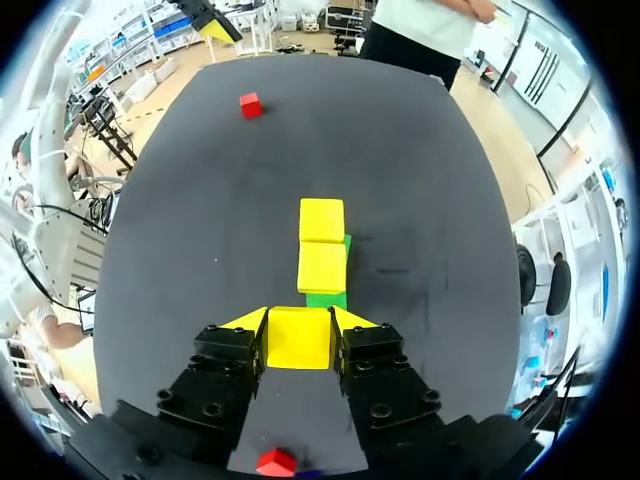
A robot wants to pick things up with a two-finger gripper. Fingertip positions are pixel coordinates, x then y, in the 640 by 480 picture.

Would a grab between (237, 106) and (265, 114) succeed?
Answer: Yes

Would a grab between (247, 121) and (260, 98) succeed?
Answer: Yes

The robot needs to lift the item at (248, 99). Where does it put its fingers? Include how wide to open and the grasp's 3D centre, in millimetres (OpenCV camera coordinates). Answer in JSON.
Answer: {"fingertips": [[237, 112], [266, 105]], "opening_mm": 51, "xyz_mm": [-91, -207, 302]}

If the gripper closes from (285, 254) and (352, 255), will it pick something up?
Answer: Yes

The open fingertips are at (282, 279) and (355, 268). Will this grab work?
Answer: Yes

